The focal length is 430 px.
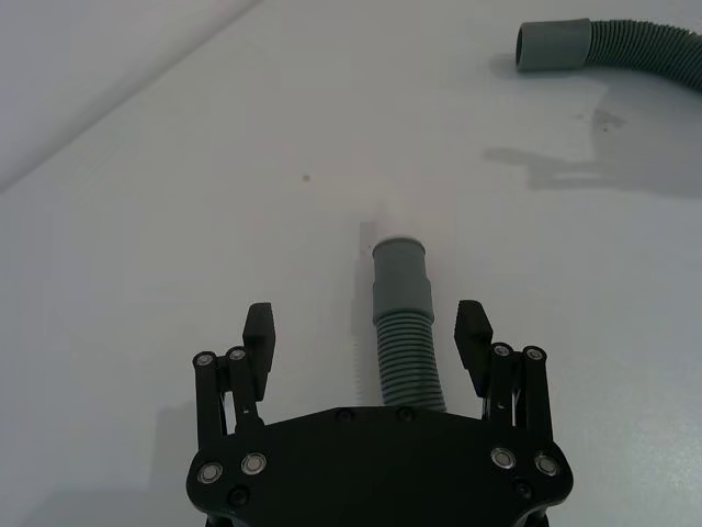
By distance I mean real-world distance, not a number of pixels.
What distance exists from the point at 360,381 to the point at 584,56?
0.250 metres

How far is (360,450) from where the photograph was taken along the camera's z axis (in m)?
0.100

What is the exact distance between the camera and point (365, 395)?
188 mm

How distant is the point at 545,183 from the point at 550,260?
54mm

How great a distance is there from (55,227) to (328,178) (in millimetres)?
163

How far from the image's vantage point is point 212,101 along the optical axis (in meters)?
0.302

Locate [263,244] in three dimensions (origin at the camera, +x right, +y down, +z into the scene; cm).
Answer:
(-4.7, -1.1, 23.6)

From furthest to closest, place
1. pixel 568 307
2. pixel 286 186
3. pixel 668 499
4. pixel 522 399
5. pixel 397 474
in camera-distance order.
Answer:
1. pixel 286 186
2. pixel 568 307
3. pixel 668 499
4. pixel 522 399
5. pixel 397 474

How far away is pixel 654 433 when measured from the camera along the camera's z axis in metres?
0.176

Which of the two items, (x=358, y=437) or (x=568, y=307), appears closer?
(x=358, y=437)

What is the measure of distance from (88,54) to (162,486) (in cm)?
26.4

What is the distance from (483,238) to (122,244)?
199mm

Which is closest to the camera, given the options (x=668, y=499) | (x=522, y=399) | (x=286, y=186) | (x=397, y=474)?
(x=397, y=474)

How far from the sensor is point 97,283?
0.229 metres

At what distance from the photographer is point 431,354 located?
171 mm

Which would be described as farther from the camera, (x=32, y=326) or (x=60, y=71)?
(x=60, y=71)

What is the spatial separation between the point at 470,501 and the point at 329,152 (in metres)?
0.220

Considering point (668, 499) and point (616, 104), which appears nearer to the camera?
point (668, 499)

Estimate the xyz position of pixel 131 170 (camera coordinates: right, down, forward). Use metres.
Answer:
(-0.138, -0.060, 0.271)

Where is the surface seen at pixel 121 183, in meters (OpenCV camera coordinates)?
(-0.142, -0.050, 0.266)

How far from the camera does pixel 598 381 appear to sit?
0.619ft

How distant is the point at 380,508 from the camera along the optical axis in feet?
0.286

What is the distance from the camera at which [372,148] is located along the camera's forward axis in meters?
0.269
